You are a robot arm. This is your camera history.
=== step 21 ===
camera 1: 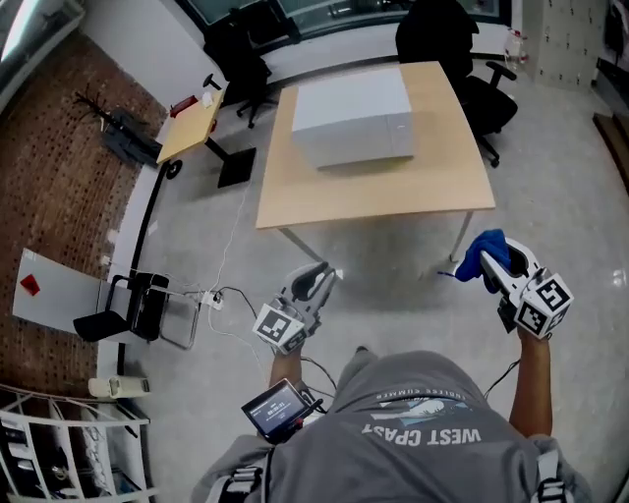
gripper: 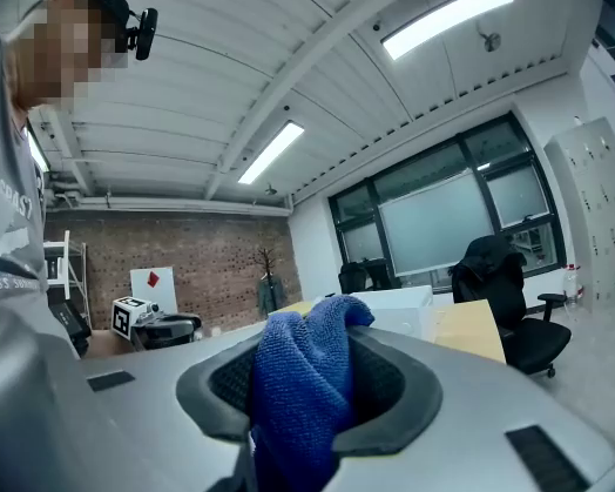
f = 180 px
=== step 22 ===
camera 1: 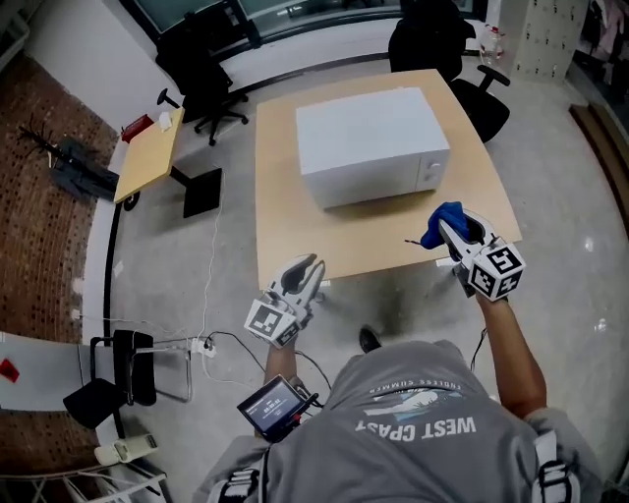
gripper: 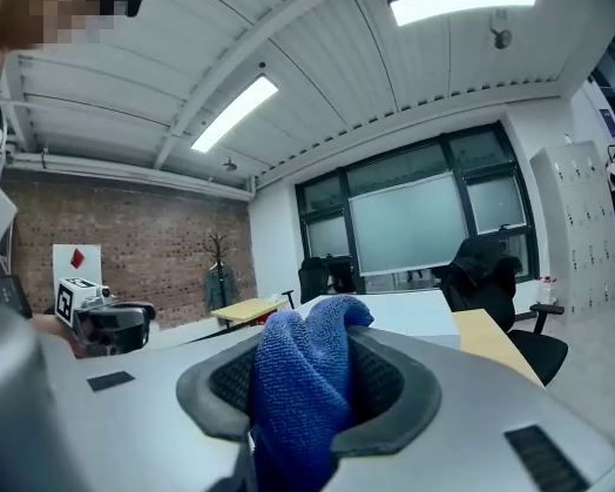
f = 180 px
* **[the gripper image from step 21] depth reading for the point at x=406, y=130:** 218 cm
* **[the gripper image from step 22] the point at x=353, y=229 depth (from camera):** 288 cm
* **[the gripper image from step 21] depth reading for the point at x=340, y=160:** 297 cm
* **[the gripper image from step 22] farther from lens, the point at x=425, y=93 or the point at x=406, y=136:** the point at x=406, y=136
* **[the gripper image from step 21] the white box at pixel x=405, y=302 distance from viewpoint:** 60 cm
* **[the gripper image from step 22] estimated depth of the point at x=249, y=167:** 307 cm
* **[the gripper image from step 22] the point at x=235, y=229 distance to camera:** 344 cm
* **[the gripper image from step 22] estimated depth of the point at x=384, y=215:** 264 cm
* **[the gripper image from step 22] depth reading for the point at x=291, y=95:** 161 cm
